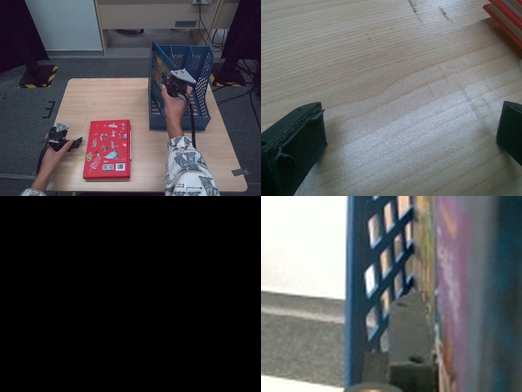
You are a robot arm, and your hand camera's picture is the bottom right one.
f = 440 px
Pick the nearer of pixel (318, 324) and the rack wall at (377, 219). rack wall at (377, 219)
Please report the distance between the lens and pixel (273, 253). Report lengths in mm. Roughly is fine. 1670
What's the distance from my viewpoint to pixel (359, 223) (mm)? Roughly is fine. 168
